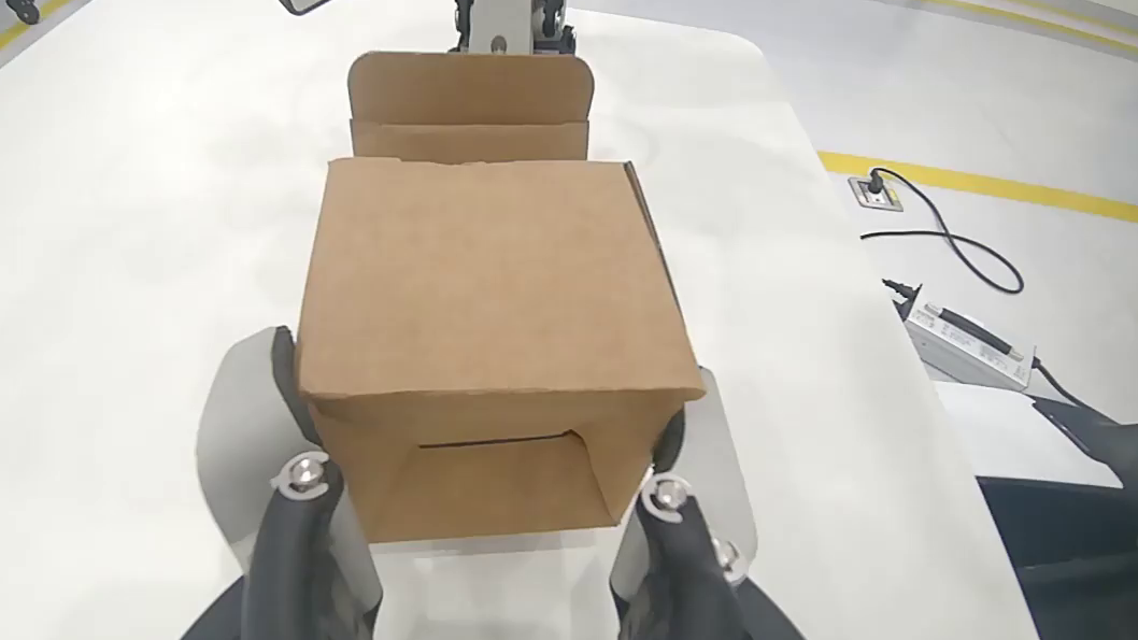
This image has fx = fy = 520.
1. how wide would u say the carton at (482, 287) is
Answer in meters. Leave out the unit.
0.078
